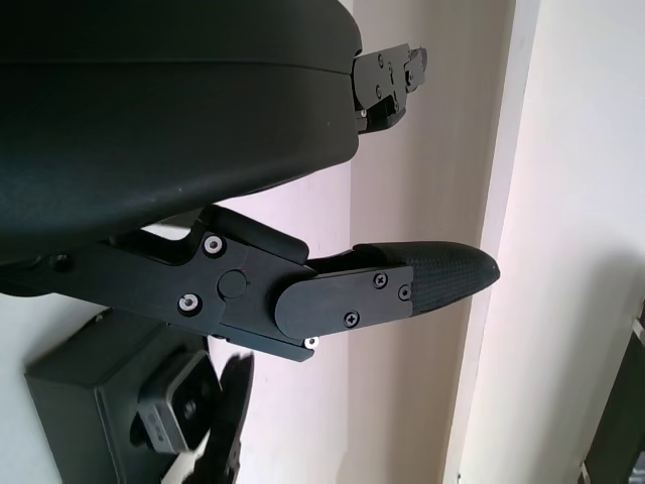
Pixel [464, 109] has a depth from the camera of 18.4 in.
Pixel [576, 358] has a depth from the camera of 21.7 in.
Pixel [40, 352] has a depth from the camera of 5.7 in.
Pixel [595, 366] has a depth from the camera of 21.6 in.
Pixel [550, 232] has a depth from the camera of 19.4 in.
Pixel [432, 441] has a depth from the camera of 25.9 in.
